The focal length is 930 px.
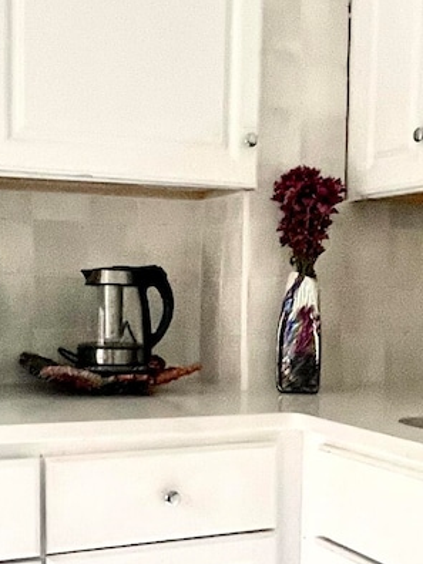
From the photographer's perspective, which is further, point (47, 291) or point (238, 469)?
point (47, 291)

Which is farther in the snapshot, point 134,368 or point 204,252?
point 204,252

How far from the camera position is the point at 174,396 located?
72.4 inches

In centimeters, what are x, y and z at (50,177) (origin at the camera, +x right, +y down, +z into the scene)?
(-30, -19, 175)

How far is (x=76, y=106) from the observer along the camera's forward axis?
5.76 ft

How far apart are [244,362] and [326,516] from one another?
1.60 feet

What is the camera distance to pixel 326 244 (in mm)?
2087

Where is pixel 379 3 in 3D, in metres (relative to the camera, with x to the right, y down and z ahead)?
(0.35, -0.57, 2.00)

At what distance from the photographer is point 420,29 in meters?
1.86

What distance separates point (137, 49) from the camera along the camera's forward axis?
70.9 inches

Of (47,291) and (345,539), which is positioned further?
(47,291)

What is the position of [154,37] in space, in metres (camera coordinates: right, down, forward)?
(-0.11, -0.45, 1.82)

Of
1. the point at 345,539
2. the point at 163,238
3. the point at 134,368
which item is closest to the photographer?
the point at 345,539

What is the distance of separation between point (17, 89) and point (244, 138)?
453 millimetres

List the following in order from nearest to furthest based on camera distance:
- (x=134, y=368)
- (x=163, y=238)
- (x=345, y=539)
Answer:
(x=345, y=539), (x=134, y=368), (x=163, y=238)

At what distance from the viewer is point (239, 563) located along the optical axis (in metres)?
1.61

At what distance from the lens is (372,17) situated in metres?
2.02

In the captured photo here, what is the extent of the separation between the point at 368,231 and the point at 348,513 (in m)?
0.82

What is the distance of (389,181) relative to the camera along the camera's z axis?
194cm

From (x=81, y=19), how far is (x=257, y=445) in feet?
2.73

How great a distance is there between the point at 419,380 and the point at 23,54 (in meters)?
1.16

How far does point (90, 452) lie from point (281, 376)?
1.74ft

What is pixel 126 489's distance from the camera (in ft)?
4.99
